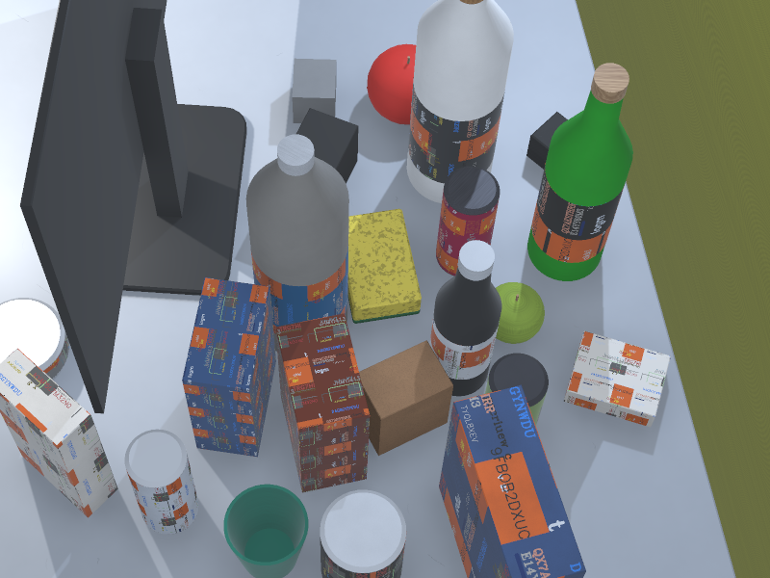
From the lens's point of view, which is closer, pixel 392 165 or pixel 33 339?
pixel 33 339

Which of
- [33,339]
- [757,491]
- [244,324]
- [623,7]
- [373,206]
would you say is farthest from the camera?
[623,7]

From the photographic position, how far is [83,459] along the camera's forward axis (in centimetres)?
133.4

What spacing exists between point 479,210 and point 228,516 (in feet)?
1.192

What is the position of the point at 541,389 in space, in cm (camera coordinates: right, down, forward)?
(13.7, 8.8, 135.8)

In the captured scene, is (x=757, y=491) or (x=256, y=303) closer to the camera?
(x=256, y=303)

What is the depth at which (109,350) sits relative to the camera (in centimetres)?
135.3

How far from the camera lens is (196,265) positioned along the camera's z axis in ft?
5.066

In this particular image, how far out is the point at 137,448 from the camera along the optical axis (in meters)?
1.323

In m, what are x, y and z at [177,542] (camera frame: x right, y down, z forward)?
(-0.191, 0.233, 1.424)

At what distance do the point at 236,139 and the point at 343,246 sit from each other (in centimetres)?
30.4

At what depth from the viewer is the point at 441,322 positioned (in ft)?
4.535

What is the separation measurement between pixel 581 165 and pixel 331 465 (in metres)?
0.351

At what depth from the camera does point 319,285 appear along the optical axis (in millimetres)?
1382

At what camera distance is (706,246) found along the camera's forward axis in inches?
78.31

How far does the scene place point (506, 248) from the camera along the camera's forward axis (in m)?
1.575

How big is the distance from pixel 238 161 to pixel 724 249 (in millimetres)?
661

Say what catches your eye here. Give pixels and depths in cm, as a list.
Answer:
- box (323, 402): 132.2 cm
